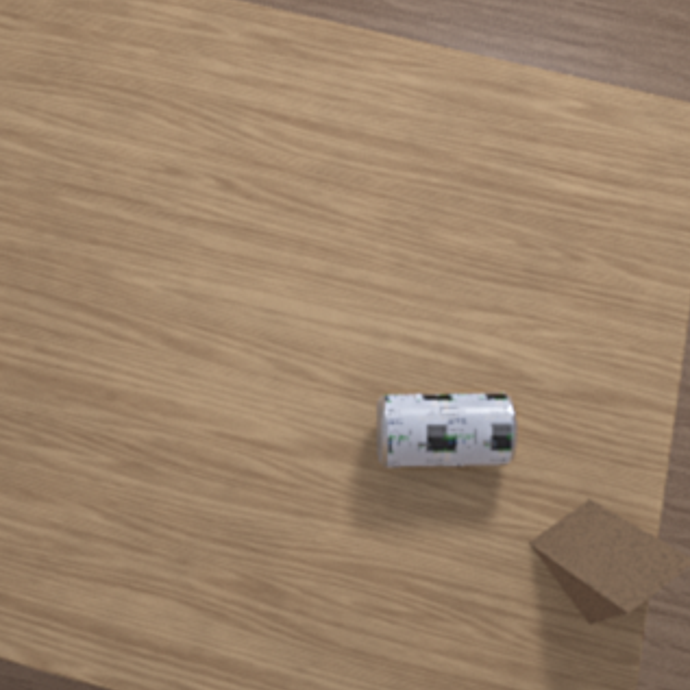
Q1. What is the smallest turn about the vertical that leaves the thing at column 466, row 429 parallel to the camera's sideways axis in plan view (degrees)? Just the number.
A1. 2

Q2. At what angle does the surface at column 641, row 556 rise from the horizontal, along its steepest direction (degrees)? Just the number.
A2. 53

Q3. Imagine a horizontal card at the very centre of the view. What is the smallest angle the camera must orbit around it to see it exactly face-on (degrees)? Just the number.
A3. 19

